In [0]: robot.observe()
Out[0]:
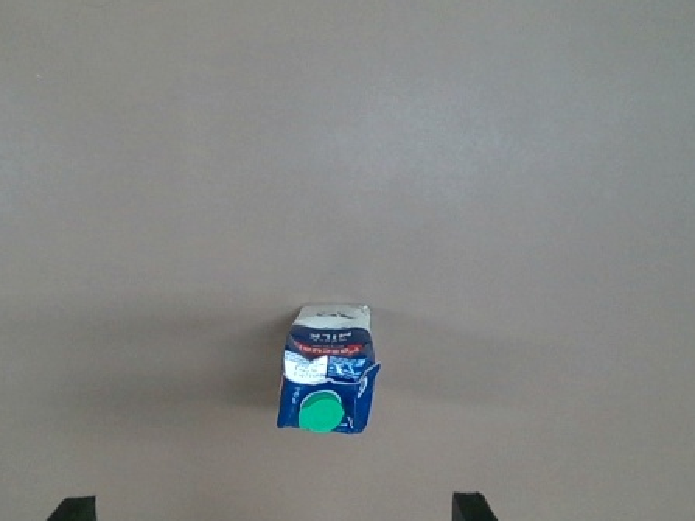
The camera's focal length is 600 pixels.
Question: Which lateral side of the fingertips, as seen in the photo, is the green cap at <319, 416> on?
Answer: right

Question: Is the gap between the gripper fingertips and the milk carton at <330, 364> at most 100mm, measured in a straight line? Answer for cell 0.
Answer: no

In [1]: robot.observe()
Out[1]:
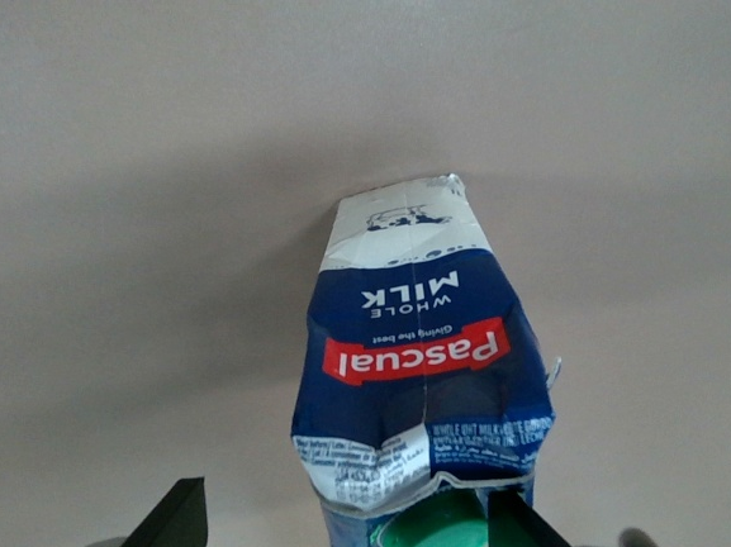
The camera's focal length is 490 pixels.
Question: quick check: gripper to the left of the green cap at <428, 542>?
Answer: yes

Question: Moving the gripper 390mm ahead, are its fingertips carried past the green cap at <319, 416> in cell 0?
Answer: yes

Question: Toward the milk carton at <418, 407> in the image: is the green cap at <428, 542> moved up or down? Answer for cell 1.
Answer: up

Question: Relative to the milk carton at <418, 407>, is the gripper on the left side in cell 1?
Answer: yes

